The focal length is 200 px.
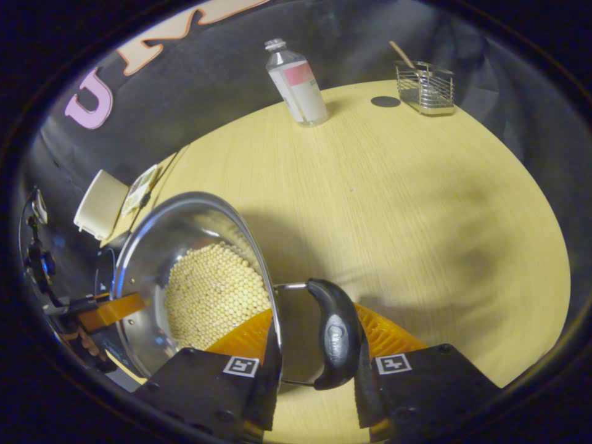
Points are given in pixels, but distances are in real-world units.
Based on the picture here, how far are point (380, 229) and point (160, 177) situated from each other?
56.9 centimetres

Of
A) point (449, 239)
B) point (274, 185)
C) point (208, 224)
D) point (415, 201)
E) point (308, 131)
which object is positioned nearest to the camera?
point (449, 239)

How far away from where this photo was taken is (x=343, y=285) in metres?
0.17

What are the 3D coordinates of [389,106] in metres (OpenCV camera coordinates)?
(0.167, -0.246, 0.278)

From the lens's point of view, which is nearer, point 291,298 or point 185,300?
point 291,298

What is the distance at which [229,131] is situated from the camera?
0.43 meters

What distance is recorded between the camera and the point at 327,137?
0.28 m

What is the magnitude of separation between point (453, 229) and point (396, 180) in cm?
9.1

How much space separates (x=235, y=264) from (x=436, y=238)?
0.22 meters

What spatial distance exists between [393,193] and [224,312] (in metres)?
0.24

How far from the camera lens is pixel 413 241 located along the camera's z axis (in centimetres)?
16.3

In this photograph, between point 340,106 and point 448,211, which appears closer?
point 448,211

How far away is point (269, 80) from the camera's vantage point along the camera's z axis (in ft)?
1.16

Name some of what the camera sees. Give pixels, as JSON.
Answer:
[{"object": "divided dish", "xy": [145, 178]}]

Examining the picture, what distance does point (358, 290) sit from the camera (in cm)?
16.1

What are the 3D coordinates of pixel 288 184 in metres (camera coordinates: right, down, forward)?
(-0.011, -0.056, 0.255)

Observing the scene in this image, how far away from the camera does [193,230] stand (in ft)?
0.77

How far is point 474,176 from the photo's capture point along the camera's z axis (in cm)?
16.3
